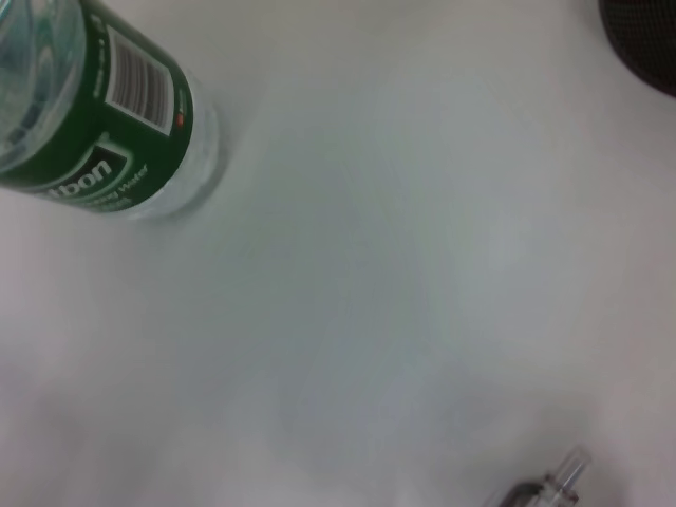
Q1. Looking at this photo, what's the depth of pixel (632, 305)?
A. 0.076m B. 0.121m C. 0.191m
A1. C.

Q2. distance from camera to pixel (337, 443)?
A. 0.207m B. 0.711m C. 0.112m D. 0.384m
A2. A.

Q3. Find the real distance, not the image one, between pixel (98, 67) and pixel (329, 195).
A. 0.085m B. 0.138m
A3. A.

